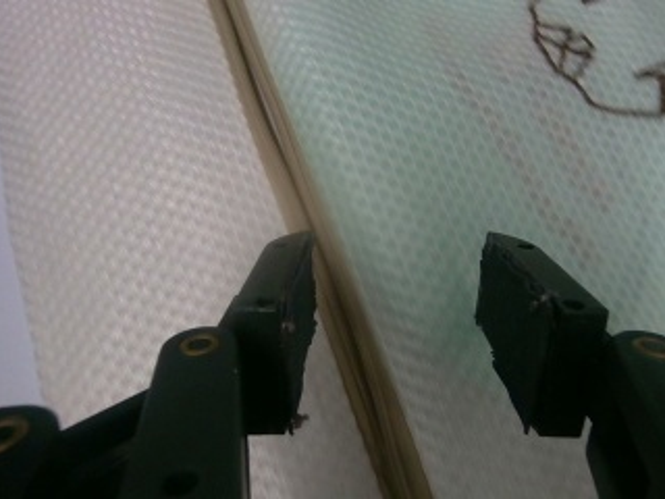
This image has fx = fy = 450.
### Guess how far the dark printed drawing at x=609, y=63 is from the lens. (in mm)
161

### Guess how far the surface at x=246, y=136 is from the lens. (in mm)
157

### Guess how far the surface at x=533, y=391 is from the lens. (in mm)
75

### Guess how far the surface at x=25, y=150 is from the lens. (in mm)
158

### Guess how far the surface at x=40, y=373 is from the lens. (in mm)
134

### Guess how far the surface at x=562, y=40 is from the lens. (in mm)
164

